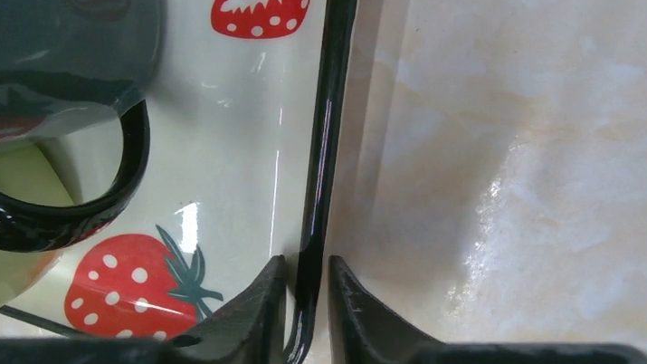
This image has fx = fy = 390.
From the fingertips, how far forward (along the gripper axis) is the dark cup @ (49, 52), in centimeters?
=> Around 1.6cm forward.
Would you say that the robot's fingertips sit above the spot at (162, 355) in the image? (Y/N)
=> Y.
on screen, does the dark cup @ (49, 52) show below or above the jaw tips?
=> In the image, the dark cup @ (49, 52) is above the jaw tips.
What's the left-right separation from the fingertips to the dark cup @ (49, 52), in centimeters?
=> For the dark cup @ (49, 52): 6.7cm left.
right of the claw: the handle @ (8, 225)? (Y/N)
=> N.
